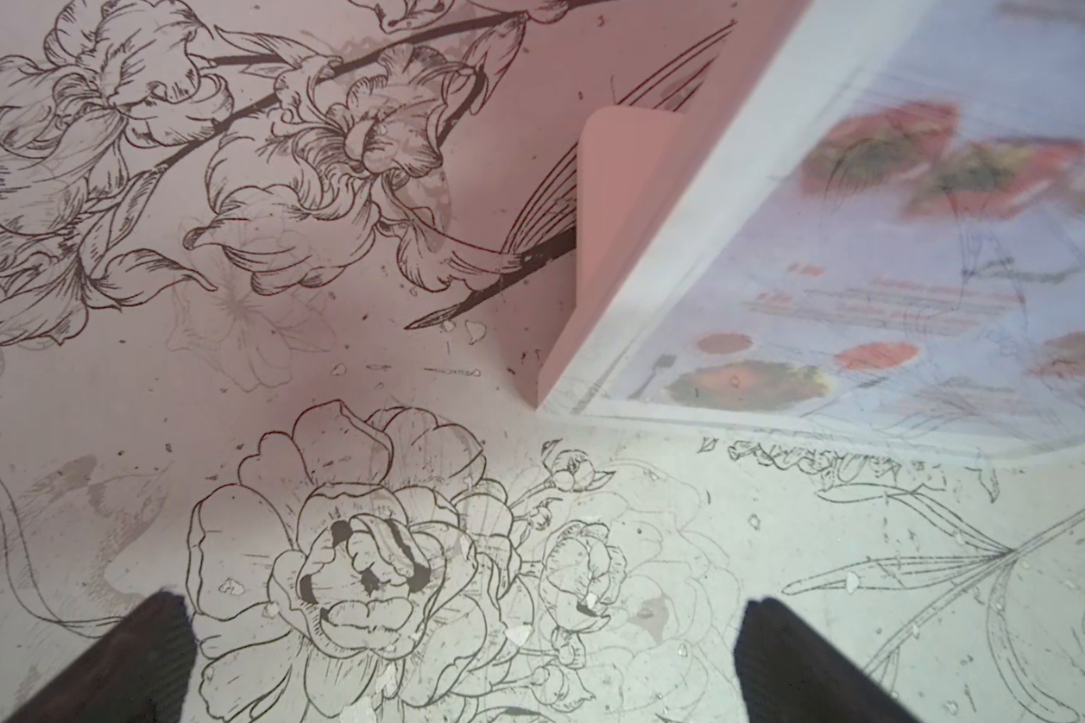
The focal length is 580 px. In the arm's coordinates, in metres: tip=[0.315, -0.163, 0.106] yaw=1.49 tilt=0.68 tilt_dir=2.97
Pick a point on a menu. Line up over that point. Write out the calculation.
Menu: at (1028, 259)
Spot straight below the gripper: (448, 532)
Offset right in the picture ≈ 0.088 m
Offset up in the picture ≈ 0.055 m
Picture right, in the arm's axes = (cos(yaw), sin(yaw)) = (cos(1.49), sin(1.49)) = (0.081, 0.997)
Picture up, in the arm's axes = (-sin(yaw), cos(yaw)) = (-0.997, 0.081)
Move = offset right × picture right + offset up × picture up = 0.088 × (0.081, 0.997) + 0.055 × (-0.997, 0.081) = (-0.048, 0.092) m
Target = tip + move = (0.315, -0.163) + (-0.048, 0.092) = (0.267, -0.071) m
Distance to move = √((-0.048)² + 0.092²) = 0.104 m
Already lined up (within 0.02 m)? 0.104 ≥ 0.02, so no
